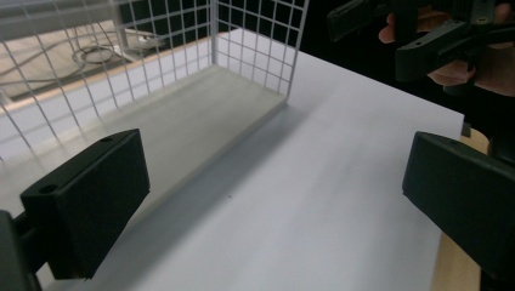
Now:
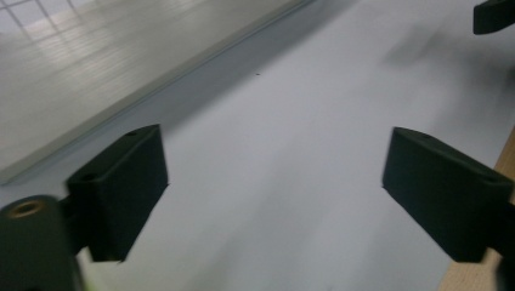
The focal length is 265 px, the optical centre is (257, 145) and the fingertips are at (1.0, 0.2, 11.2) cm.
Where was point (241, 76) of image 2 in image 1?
[215, 200]
